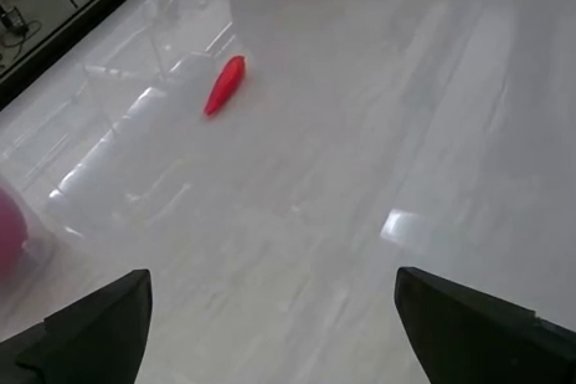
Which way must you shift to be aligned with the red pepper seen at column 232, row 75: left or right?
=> Left
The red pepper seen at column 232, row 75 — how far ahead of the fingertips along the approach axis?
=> Approx. 23.2 centimetres
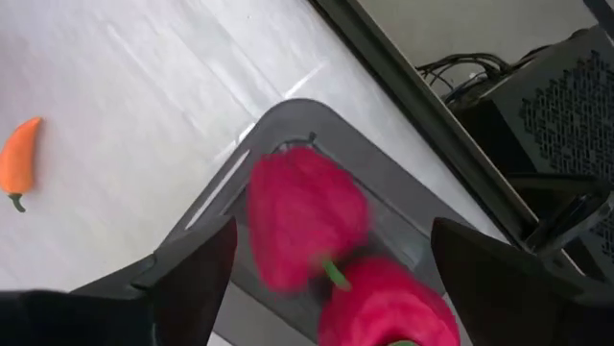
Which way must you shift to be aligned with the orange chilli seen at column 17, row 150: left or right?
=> Left
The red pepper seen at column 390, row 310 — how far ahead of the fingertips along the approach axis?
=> Approx. 3.6 centimetres
